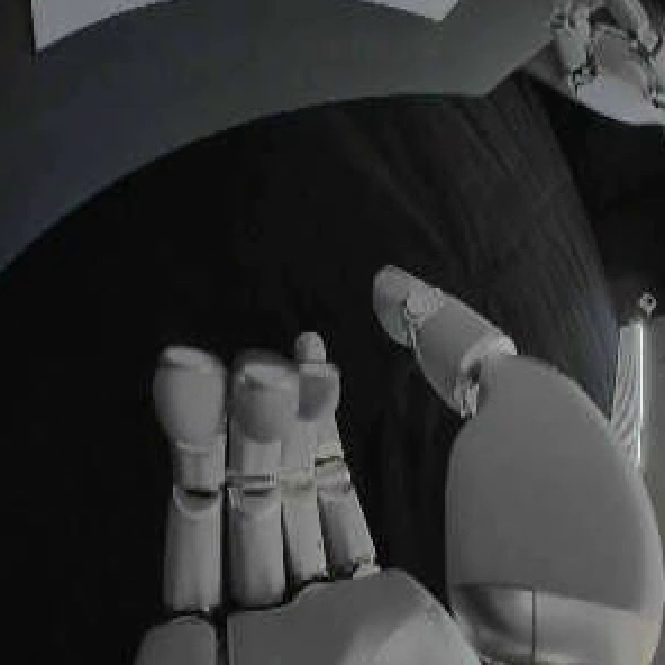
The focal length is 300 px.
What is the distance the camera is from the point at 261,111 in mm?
308

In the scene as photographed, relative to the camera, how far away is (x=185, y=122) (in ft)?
0.81

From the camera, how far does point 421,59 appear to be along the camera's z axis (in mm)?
386

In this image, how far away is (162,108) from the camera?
214 mm

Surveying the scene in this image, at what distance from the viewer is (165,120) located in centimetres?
22.6

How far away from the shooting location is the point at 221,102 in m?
0.26

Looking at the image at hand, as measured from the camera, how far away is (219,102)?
255 millimetres
